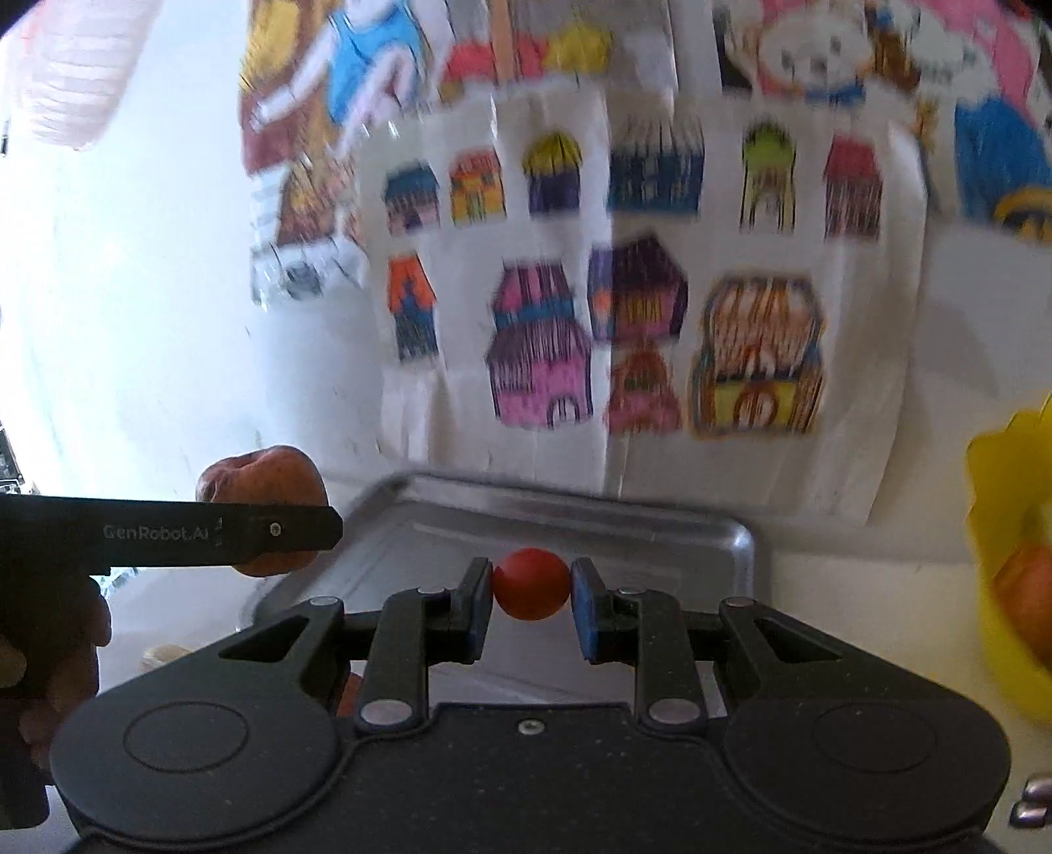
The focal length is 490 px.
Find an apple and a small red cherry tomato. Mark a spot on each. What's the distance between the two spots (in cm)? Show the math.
Apple: pixel (271, 475), depth ~ 18.7 cm
Small red cherry tomato: pixel (531, 579), depth ~ 13.3 cm
Offset in the image plane ~ 11.3 cm
Depth offset = 18.7 - 13.3 = 5.4 cm
Distance = sqrt(offset in the image plane**2 + depth offset**2) = sqrt(11.3**2 + 5.4**2) = 12.5 cm
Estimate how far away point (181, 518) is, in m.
0.12
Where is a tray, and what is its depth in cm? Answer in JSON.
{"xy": [418, 529], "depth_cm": 36.8}
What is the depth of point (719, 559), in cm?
30.0
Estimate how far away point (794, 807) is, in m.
0.04
